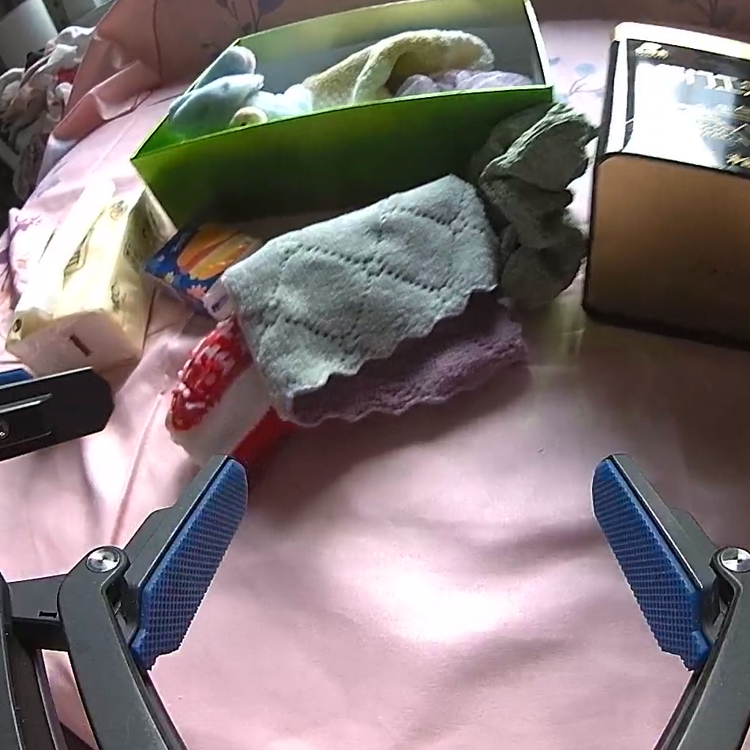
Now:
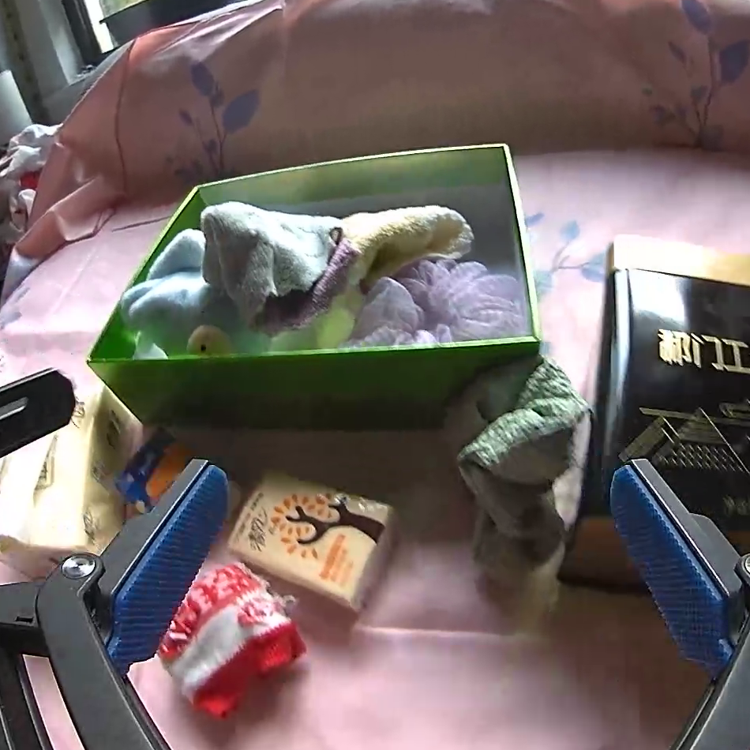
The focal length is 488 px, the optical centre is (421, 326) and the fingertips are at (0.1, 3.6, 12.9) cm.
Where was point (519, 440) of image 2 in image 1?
[536, 135]
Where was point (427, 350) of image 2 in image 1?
[449, 97]
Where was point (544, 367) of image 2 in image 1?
[557, 106]
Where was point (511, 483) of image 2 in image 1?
[532, 185]
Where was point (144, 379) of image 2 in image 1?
[184, 175]
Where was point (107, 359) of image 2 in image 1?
[151, 152]
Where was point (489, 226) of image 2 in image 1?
[510, 59]
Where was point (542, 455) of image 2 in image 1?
[558, 146]
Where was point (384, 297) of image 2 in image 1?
[410, 88]
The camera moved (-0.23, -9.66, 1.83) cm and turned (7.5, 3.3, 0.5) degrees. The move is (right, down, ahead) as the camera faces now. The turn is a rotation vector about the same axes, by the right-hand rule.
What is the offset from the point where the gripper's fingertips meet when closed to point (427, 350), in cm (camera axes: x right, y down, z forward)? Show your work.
Same point in image 1: (449, 97)
Lens distortion: too large to triangulate
Depth ≈ 22.2 cm
Right of the camera = (x - centre x) * depth / focal length = (427 - 421) * 22.2 / 488 = 0.3 cm
Down from the camera = (y - centre y) * depth / focal length = (350 - 326) * 22.2 / 488 = 1.1 cm
From the fingertips = (right, down, depth) - fingertips = (0.3, 1.1, 22.2) - (0.1, 3.6, 12.9) = (0.2, -2.5, 9.3) cm
Between the fingers? no
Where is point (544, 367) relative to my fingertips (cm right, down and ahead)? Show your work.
Same point in image 1: (557, 106)
Lens distortion: too large to triangulate
Depth ≈ 21.1 cm
Right of the camera ≈ 5.5 cm
Down from the camera ≈ 1.8 cm
From the fingertips = (right, down, depth) - fingertips = (5.5, 1.8, 21.1) - (0.1, 3.6, 12.9) = (5.4, -1.8, 8.2) cm
Between the fingers? no
